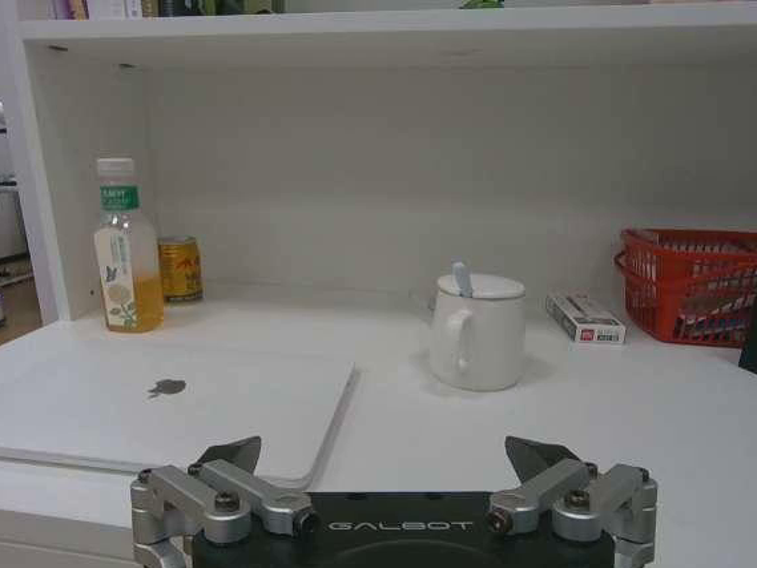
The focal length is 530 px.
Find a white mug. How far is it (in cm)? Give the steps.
Location: (475, 330)
Endpoints: (468, 388), (489, 275)
Size in pixels = sqrt((489 - 468)^2 + (388 - 275)^2) = 115 px
Real size ≈ 11.3 cm
Depth = focal length * real size / size in pixels = 530 * 11.3 / 115 = 52.1 cm
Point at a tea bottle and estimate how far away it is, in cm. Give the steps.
Location: (125, 246)
Endpoints: (116, 158), (135, 331)
Size in pixels = sqrt((135 - 116)^2 + (331 - 158)^2) = 174 px
Real size ≈ 20.0 cm
Depth = focal length * real size / size in pixels = 530 * 20.0 / 174 = 60.9 cm
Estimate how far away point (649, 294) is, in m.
0.634
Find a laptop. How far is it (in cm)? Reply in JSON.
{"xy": [148, 406], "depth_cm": 43.4}
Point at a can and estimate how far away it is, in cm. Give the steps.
Location: (178, 269)
Endpoints: (178, 237), (183, 301)
Size in pixels = sqrt((183 - 178)^2 + (301 - 237)^2) = 64 px
Real size ≈ 8.8 cm
Depth = focal length * real size / size in pixels = 530 * 8.8 / 64 = 72.9 cm
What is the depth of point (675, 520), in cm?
32.6
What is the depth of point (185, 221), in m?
0.848
